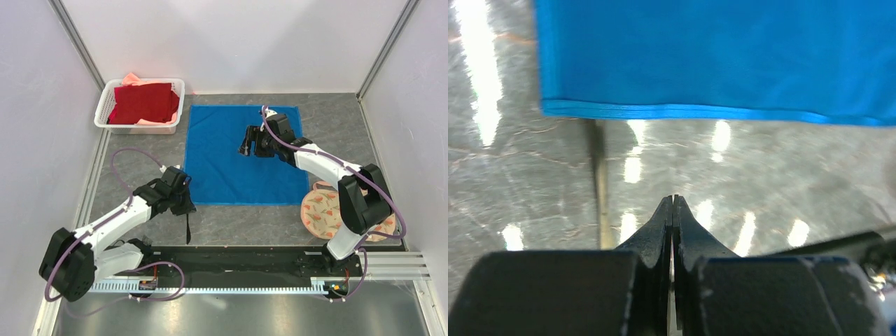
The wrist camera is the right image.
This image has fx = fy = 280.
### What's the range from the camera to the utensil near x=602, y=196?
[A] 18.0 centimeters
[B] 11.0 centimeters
A

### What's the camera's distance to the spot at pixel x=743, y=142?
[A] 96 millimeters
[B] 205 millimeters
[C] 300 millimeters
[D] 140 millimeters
B

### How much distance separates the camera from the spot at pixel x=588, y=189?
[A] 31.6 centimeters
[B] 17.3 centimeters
B

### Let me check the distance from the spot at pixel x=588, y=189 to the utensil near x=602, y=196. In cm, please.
1.2 centimeters.

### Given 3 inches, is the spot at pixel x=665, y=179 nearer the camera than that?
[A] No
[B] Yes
A

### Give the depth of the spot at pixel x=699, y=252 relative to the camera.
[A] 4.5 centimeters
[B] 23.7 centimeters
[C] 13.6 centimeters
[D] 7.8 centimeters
D

